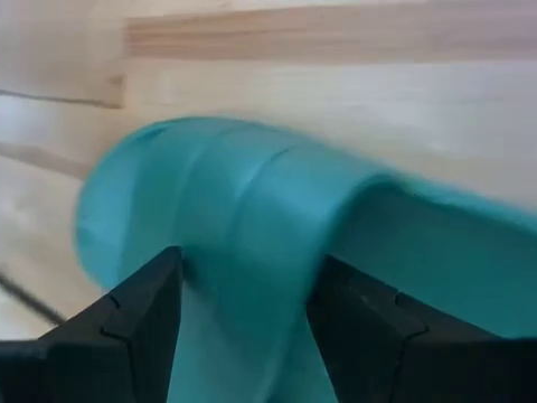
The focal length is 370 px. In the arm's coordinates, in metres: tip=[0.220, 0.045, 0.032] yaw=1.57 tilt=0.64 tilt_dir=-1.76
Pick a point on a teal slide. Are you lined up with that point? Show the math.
Teal slide: at (420, 224)
Going straight down, the gripper lands at: (308, 222)
Offset right in the picture ≈ 0.039 m
Offset up in the picture ≈ 0.009 m
Picture right, in the arm's axes = (cos(yaw), sin(yaw)) = (cos(1.57), sin(1.57)) = (0.001, 1.000)
Picture up, in the arm's axes = (-sin(yaw), cos(yaw)) = (-1.000, 0.001)
Move = offset right × picture right + offset up × picture up = 0.039 × (0.001, 1.000) + 0.009 × (-1.000, 0.001) = (-0.009, 0.039) m
Target = tip + move = (0.220, 0.045) + (-0.009, 0.039) = (0.211, 0.084) m
Distance to move = √((-0.009)² + 0.039²) = 0.040 m
Lined up (within 0.02 m)? 0.040 ≥ 0.02, so no
